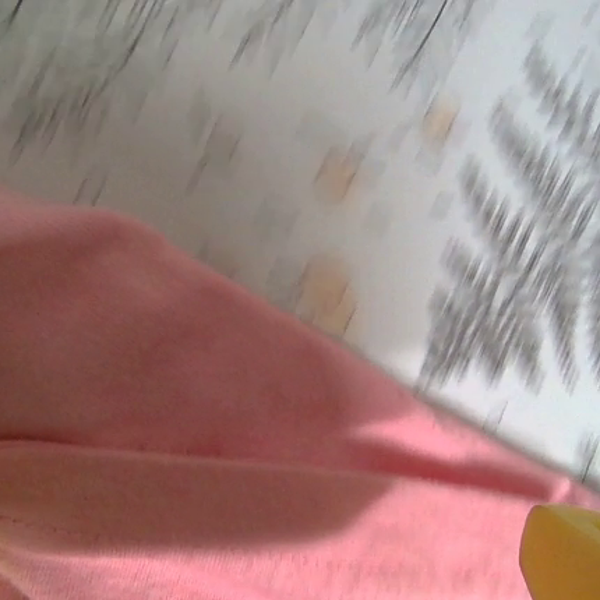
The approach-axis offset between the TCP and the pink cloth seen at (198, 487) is 1 cm.
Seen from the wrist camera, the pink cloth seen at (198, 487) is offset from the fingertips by 1 cm left.
